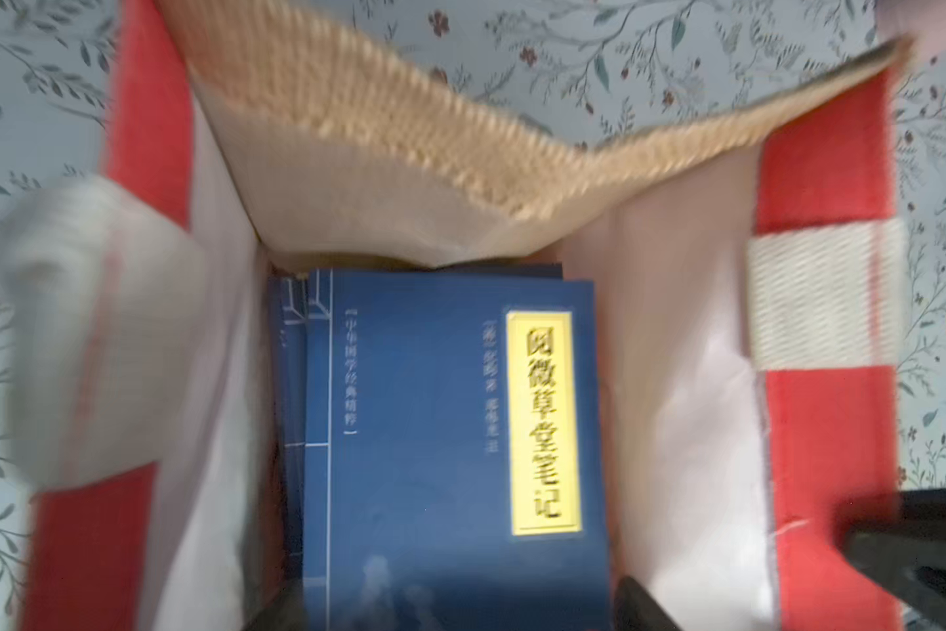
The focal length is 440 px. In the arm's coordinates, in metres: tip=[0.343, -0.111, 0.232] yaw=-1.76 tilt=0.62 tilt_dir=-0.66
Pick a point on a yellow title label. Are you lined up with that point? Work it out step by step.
Yellow title label: pixel (545, 425)
Spot straight below the gripper: (394, 507)
Offset right in the image: about 0.060 m
Offset up in the image: about 0.028 m
Image right, in the arm's axes = (cos(yaw), sin(yaw)) = (cos(-1.76), sin(-1.76)) = (-0.188, -0.982)
Image up, in the arm's axes = (-sin(yaw), cos(yaw)) = (0.982, -0.188)
Move = offset right * image right + offset up * image up = 0.060 * (-0.188, -0.982) + 0.028 * (0.982, -0.188) = (0.016, -0.064) m
Target = tip + move = (0.343, -0.111) + (0.016, -0.064) = (0.359, -0.175) m
Distance to move = sqrt(0.016^2 + (-0.064)^2) = 0.066 m
Lined up (within 0.02 m)? 0.066 >= 0.02, so no
